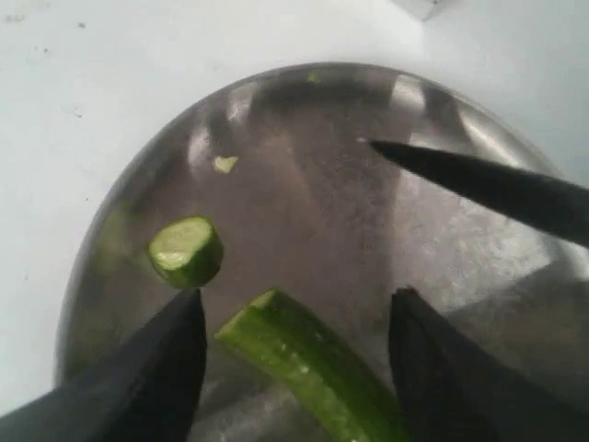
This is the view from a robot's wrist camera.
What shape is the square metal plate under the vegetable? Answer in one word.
Round
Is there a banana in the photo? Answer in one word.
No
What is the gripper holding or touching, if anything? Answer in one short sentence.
The gripper's dark fingers are on either side of a long green vegetable, but it isn't clear whether they are touching it.
Let me know the depth of the small cut slice @ (186, 251). (in centimeters)
17.2 centimeters, roughly.
Quick one: lateral offset from the jaws to the small cut slice @ (186, 251)? (in centimeters)
About 4.2 centimeters to the left, I think.
